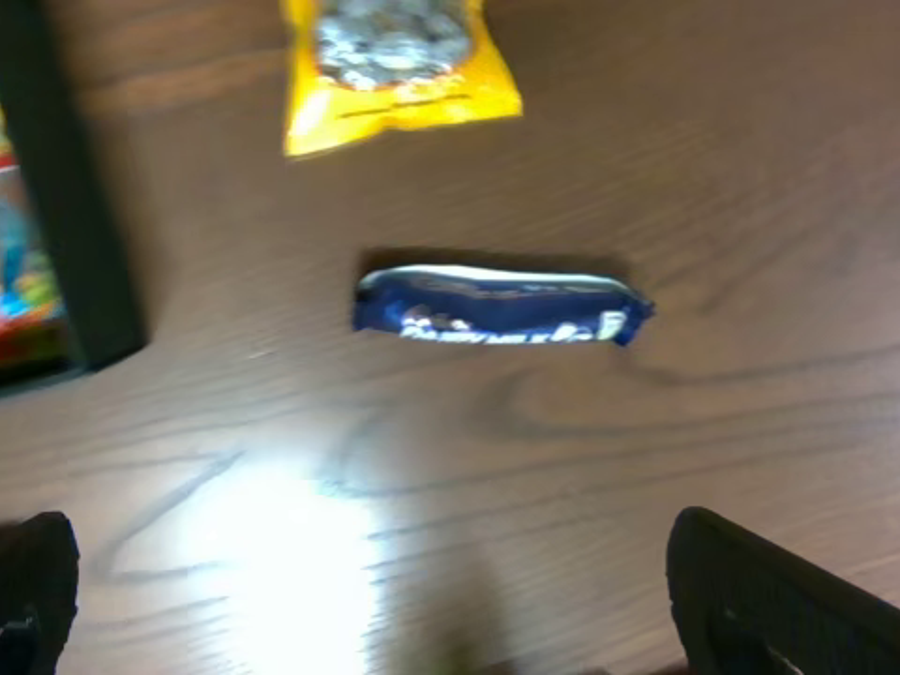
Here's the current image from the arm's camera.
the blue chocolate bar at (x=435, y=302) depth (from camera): 30 centimeters
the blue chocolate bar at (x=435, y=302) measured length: 15 centimeters
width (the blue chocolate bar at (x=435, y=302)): 4 centimeters
